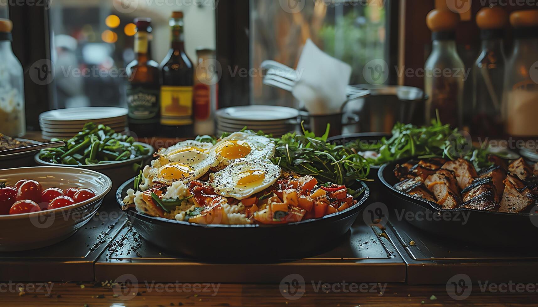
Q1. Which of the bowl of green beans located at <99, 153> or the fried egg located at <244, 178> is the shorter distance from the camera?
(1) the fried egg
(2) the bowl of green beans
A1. 1

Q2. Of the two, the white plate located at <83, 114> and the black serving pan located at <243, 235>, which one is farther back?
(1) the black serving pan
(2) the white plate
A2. 2

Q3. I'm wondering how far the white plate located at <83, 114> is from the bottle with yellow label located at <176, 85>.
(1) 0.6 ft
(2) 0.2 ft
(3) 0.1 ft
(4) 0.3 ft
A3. 1

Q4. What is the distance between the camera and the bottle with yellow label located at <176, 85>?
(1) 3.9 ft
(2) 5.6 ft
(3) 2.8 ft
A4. 1

